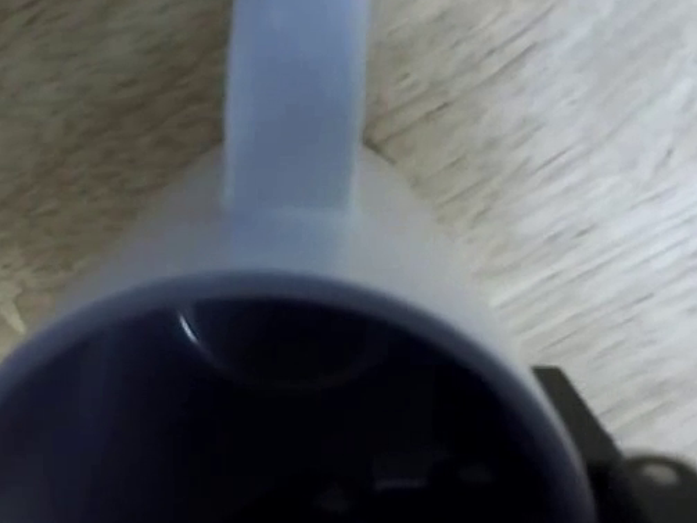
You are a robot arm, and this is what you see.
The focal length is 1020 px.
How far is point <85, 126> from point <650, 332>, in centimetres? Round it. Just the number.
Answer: 14
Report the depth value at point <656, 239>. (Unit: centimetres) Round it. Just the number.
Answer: 24
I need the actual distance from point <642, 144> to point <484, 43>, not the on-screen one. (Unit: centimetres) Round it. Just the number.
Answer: 4
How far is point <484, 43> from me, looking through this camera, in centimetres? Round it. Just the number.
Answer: 23
